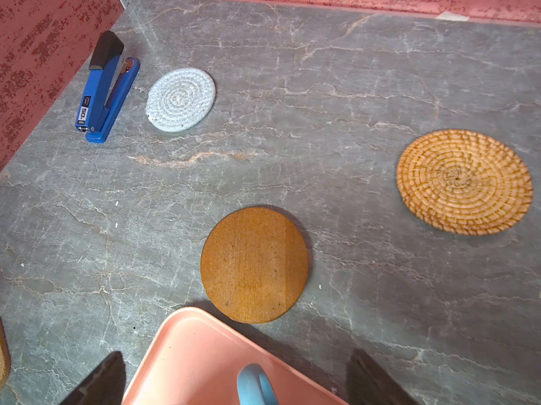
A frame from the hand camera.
Comparing the brown disc at x=254, y=255 with the blue stapler, the nearer to the camera is the brown disc.
Width-wise, the brown disc at x=254, y=255 comes in at 0.107m.
In this image, the depth of the beige woven coaster at x=463, y=179 is roughly 0.260m.
